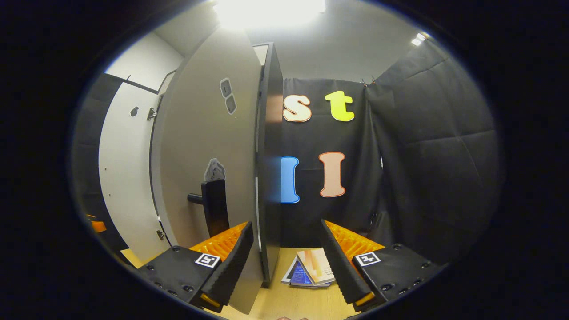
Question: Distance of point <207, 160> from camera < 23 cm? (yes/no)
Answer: yes

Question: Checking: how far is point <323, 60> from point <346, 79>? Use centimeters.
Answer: 31.2 cm

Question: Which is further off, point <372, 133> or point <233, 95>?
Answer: point <372, 133>

